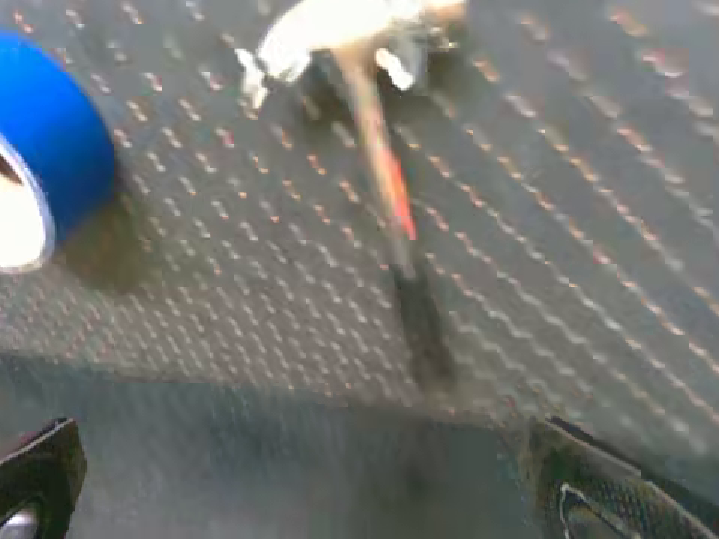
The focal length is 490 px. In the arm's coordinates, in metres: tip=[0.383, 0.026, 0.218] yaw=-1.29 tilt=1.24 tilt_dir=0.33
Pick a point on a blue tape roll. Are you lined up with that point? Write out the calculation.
Blue tape roll: at (17, 99)
Spot straight below the gripper: below the image
Offset right in the image ≈ -0.116 m
Offset up in the image ≈ 0.135 m
Image right, in the arm's axes = (cos(yaw), sin(yaw)) = (cos(-1.29), sin(-1.29)) = (0.277, -0.961)
Image up, in the arm's axes = (-sin(yaw), cos(yaw)) = (0.961, 0.277)
Move = offset right × image right + offset up × image up = -0.116 × (0.277, -0.961) + 0.135 × (0.961, 0.277) = (0.098, 0.149) m
New position = tip + move = (0.383, 0.026) + (0.098, 0.149) = (0.481, 0.175) m
Distance to move = √(0.098² + 0.149²) = 0.178 m
Lined up (within 0.02 m)? 0.178 ≥ 0.02, so no
